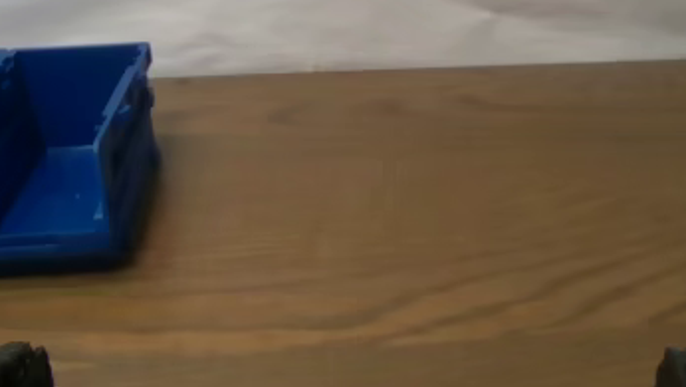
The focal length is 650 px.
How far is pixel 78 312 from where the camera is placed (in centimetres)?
35.0

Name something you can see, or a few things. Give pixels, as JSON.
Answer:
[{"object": "tray", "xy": [26, 235]}]

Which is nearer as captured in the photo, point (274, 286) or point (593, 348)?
point (593, 348)

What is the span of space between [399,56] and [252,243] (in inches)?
10.83

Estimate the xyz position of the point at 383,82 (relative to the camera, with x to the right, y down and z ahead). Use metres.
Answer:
(0.038, -0.103, 0.597)

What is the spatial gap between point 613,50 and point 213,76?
386 millimetres

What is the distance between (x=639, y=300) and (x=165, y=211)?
290mm

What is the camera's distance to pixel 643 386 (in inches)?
11.98

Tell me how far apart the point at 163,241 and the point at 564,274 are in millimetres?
238

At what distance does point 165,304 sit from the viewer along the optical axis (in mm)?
354

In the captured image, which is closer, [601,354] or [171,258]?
[601,354]

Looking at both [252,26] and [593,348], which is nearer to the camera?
[593,348]

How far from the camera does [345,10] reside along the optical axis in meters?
0.566

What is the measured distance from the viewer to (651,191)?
1.451 feet

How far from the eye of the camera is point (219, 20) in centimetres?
56.2

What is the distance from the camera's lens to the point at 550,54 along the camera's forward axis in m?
0.613

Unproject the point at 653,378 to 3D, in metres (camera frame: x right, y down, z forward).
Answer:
(0.147, 0.087, 0.309)

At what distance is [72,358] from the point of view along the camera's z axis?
324 mm
